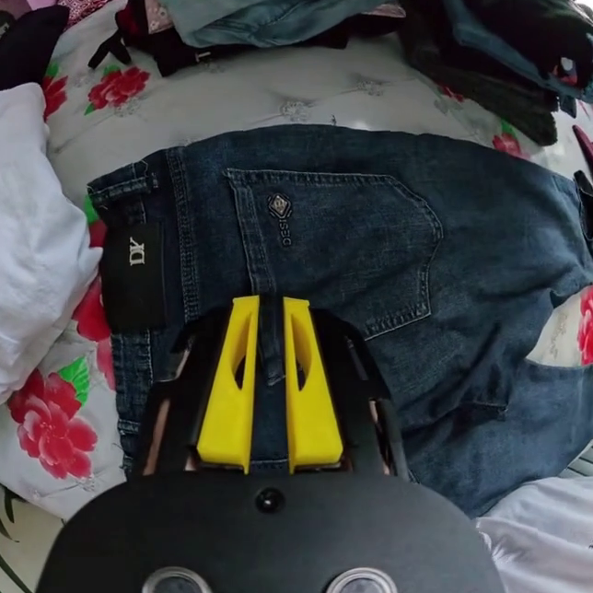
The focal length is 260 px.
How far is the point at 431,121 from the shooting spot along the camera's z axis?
12.18 inches

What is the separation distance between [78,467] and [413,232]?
46.2 centimetres

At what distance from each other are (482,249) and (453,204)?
6.8 centimetres

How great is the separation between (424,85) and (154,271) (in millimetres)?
490

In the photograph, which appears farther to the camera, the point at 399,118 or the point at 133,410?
the point at 399,118

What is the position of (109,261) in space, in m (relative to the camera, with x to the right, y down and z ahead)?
(-0.178, -0.034, 0.206)

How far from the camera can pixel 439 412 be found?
221mm

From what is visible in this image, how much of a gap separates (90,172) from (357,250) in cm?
31.1

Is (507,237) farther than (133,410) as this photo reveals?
Yes

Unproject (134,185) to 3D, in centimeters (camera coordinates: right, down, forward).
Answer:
(-14.2, -9.9, 19.0)

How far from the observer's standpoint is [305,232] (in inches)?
8.99

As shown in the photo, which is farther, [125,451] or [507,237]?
[507,237]

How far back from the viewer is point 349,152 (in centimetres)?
24.2

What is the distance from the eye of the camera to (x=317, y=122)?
273 mm

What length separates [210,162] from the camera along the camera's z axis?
20.7 cm

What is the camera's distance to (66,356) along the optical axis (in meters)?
0.207

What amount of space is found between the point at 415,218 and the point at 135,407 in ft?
1.115

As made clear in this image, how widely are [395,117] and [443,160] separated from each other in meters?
0.092

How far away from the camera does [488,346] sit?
240 millimetres

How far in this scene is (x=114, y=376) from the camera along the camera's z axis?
21.0 centimetres

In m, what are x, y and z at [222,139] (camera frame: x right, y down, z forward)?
(-0.068, -0.148, 0.212)
